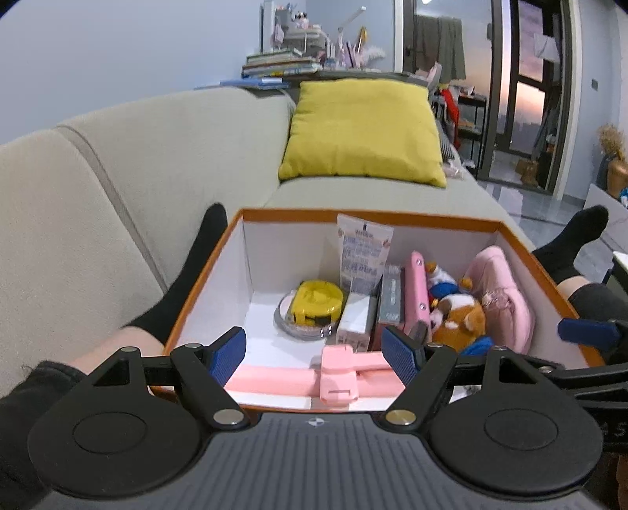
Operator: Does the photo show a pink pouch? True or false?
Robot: True.
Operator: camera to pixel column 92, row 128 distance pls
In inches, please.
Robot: About 10 in.
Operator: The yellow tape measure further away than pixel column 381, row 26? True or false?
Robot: False.
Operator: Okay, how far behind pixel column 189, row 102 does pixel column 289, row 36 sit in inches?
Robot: About 27 in.
